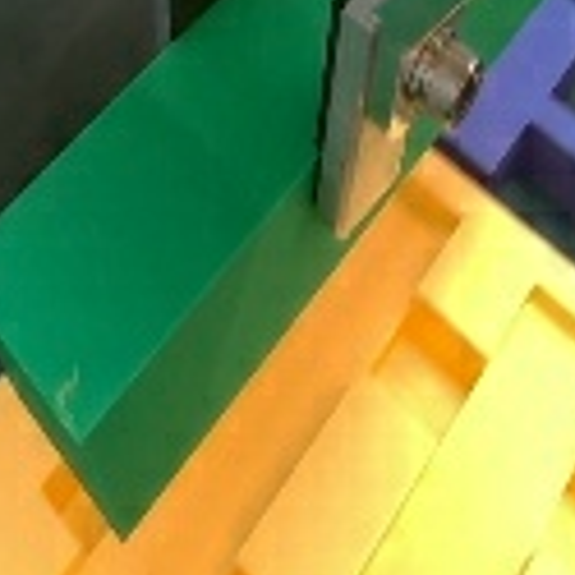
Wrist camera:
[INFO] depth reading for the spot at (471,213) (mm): 296
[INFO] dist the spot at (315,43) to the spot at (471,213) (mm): 166
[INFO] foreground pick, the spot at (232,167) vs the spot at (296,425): spot at (232,167)
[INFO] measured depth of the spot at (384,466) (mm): 254
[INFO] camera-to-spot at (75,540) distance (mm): 241
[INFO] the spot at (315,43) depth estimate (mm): 145
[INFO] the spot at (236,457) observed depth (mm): 264
